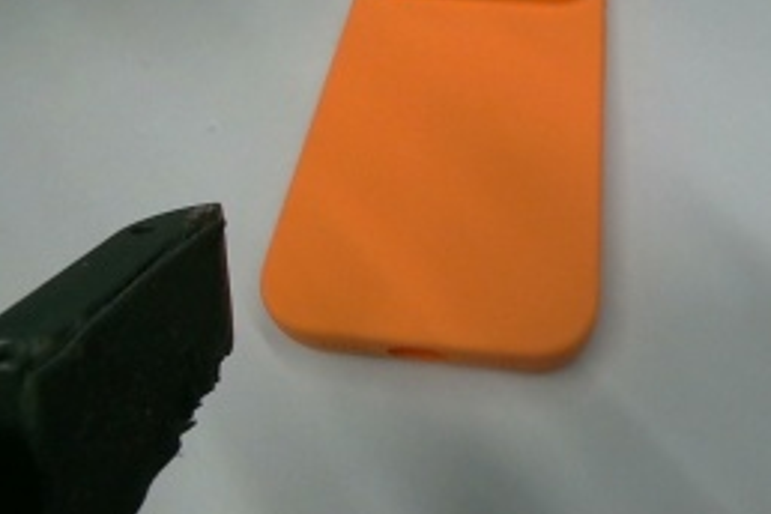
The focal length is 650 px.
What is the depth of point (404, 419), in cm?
13.6
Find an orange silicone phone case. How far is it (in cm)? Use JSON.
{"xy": [434, 255], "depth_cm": 14.4}
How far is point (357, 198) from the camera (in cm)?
15.3
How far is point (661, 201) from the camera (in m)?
0.17
